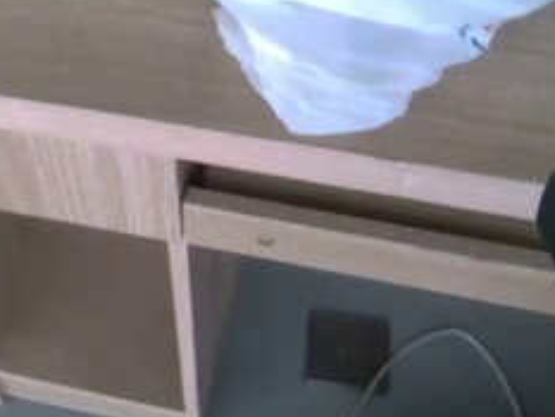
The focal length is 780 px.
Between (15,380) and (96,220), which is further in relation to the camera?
(15,380)

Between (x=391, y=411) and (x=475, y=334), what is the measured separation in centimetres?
17.4

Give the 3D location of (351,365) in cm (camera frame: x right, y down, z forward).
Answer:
(10.0, 22.3, 111.0)

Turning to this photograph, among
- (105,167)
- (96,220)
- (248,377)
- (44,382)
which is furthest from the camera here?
(248,377)

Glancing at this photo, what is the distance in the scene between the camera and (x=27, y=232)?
1007 mm

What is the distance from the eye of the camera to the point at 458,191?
1.368 feet

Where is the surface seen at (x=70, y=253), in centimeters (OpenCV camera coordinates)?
(-28.5, 6.3, 103.2)

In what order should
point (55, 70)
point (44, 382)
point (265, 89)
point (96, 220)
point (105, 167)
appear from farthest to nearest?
1. point (44, 382)
2. point (96, 220)
3. point (105, 167)
4. point (55, 70)
5. point (265, 89)

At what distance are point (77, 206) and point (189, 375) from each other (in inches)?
12.86

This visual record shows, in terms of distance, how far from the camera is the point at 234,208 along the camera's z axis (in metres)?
0.51

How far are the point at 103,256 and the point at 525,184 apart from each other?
0.73 meters

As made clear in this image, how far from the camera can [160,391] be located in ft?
3.12

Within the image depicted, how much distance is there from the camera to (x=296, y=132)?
41.1 cm

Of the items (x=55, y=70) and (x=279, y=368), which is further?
(x=279, y=368)

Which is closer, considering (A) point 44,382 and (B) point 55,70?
(B) point 55,70

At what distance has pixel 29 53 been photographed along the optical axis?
429 mm

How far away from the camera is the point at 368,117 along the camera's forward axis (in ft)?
1.26

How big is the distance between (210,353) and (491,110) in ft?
1.86

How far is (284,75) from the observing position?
1.210ft

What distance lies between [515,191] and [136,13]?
0.23 m

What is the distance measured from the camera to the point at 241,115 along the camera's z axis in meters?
0.41

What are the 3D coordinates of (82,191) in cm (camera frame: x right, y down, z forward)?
(-13.1, -1.1, 50.8)

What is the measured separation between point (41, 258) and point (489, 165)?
0.75 m
